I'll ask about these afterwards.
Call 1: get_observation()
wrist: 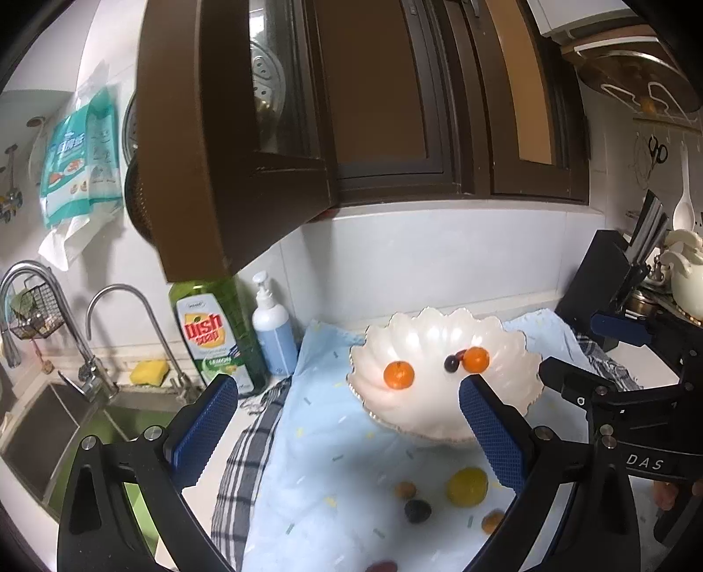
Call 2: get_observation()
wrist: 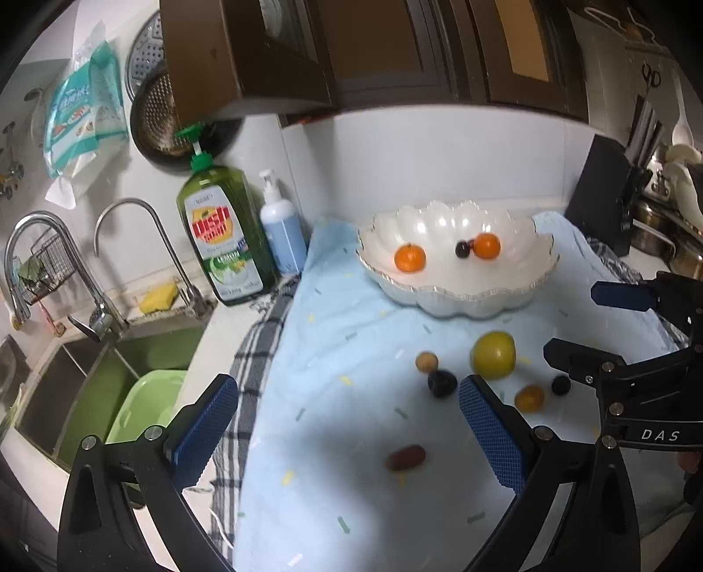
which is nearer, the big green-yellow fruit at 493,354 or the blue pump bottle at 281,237 the big green-yellow fruit
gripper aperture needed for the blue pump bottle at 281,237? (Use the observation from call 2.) 0.057 metres
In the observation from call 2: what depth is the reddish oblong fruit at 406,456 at 0.184 metres
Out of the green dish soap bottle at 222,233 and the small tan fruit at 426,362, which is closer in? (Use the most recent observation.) the small tan fruit
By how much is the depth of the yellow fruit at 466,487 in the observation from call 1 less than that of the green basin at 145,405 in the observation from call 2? 0.261 metres
